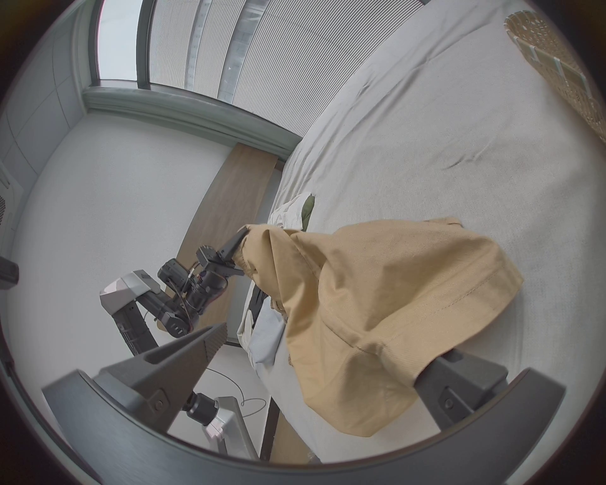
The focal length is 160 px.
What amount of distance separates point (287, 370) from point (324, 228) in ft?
1.153

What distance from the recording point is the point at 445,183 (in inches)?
5.95

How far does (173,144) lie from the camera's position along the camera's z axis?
1033 millimetres

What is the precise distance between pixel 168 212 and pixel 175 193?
15.2 centimetres

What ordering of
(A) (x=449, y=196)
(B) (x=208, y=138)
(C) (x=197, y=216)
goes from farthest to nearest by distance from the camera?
(B) (x=208, y=138)
(C) (x=197, y=216)
(A) (x=449, y=196)

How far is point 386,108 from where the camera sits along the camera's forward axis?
288 millimetres

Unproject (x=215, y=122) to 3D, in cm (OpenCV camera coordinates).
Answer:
(-67.8, -94.3, 100.6)

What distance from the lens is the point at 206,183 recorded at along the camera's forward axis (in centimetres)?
108.0

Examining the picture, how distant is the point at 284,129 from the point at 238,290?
1213 mm

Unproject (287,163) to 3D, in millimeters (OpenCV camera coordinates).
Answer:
(-126, -655, 1269)

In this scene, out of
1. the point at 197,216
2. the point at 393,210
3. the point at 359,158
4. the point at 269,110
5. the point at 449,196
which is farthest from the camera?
the point at 269,110

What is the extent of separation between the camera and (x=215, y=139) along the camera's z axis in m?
1.187

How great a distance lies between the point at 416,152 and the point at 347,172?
0.189 metres

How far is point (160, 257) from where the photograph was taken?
2.678 ft

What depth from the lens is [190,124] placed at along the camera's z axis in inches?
40.15

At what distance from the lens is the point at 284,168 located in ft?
4.099

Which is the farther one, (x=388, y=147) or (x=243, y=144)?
(x=243, y=144)

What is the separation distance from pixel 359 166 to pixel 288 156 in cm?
117.0

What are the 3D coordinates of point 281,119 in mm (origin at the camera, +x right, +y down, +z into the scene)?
(-170, -984, 1118)

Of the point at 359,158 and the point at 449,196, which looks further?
the point at 359,158

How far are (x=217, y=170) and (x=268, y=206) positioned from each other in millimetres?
516

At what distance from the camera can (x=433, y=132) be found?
173 millimetres

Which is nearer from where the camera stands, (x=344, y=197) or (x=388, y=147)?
(x=388, y=147)
